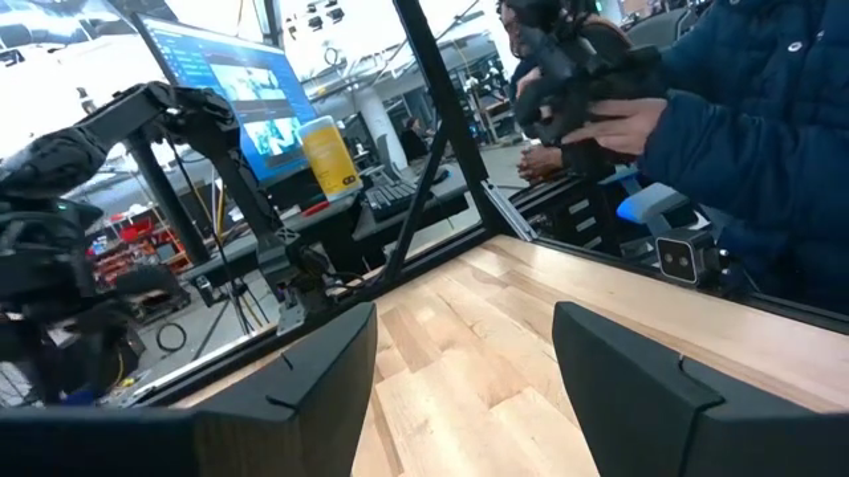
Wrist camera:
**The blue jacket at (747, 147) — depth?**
0.387 metres.

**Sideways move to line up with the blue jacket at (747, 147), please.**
0.280 metres right.

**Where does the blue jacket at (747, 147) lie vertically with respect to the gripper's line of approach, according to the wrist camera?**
0.005 metres up.

